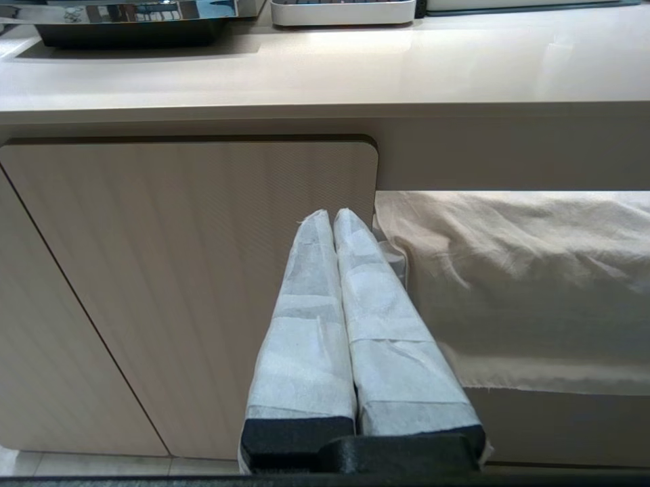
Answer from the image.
Prompt: The pale cloth at pixel (551,283) and the point at (269,297): which is further from the camera?
Response: The farther one is the pale cloth at pixel (551,283).

Prompt: depth of the cupboard door at pixel (166,270) relative to the point at (621,100), how much more
Roughly is fine.
Response: 6 in, approximately.

Prompt: How far into the scene is the point at (634,445), counting from the camera? Roughly is fine.
Response: 37 in, roughly.

Prompt: the point at (103,262) vs the point at (490,398), which is further away
Response: It's the point at (490,398).

Prompt: Check if the point at (551,306) is closer to camera than the point at (145,222).
Response: no

